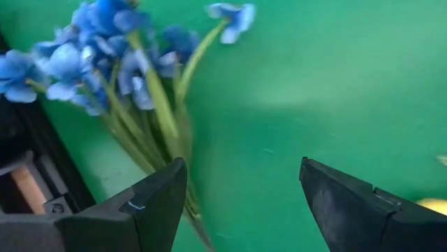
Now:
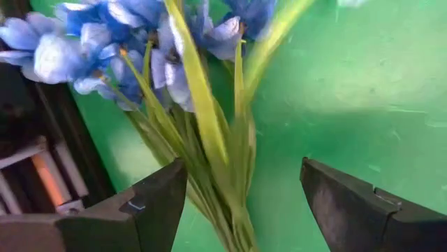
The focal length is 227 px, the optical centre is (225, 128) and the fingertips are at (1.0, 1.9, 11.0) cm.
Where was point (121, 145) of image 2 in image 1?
[94, 155]
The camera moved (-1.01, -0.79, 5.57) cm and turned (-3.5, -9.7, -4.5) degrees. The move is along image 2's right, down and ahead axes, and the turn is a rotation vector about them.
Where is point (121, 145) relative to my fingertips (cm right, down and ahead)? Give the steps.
In image 1: (94, 155)
Lens distortion: small
Corrected for the turn = (94, 155) rotated by (3.5, 9.7, 4.5) degrees = (140, 131)
Parallax in x = 140 - 121 = 19 px
Pixels from centre = 140 - 225 = -85 px
Depth = (focal length * move right - pixels from centre * move ahead) / parallax = (227 * (-1.01) - (-85) * 5.57) / 19 = (-229.27 - (-473.45)) / 19 = 244.18 / 19 = 12.9 cm
Right of the camera = (x - centre x) * depth / focal length = (121 - 225) * 12.9 / 227 = -5.9 cm
Down from the camera = (y - centre y) * depth / focal length = (145 - 128) * 12.9 / 227 = 1.0 cm
From the fingertips = (right, down, depth) - fingertips = (-5.9, 1.0, 12.9) - (1.0, 1.9, 11.0) = (-6.9, -0.9, 1.9) cm
Would closing now pinch that exact spot? no
